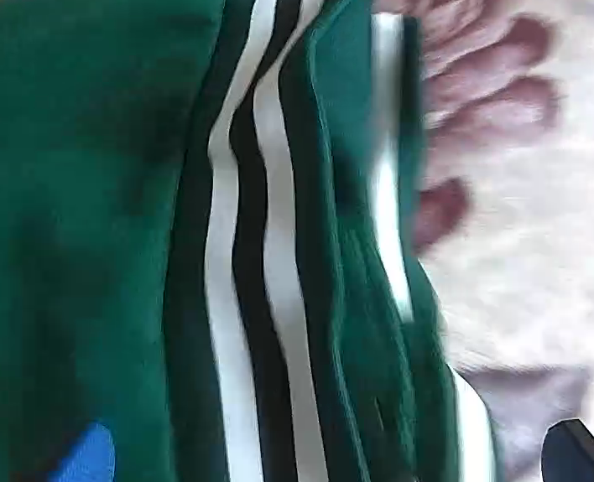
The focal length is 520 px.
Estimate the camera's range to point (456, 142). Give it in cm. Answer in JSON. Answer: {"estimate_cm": 40.7}
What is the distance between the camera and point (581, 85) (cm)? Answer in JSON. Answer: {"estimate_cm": 41.8}
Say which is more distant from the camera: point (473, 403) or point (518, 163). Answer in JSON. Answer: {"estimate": "point (518, 163)"}
